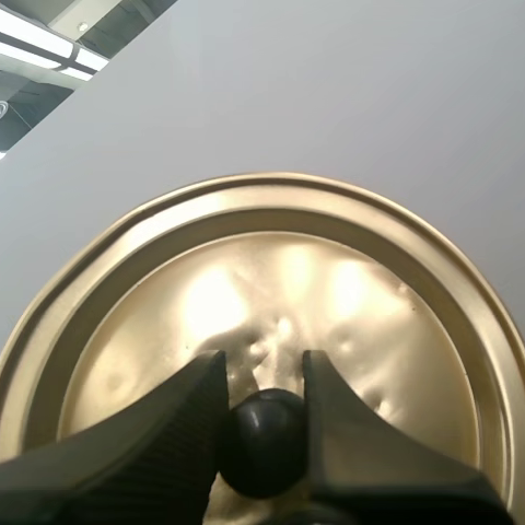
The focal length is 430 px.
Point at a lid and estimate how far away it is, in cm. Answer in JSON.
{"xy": [389, 361], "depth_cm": 14.4}
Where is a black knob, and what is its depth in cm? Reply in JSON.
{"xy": [266, 443], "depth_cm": 11.1}
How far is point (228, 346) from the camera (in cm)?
14.3
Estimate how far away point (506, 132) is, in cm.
47.7
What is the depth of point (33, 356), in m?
0.134
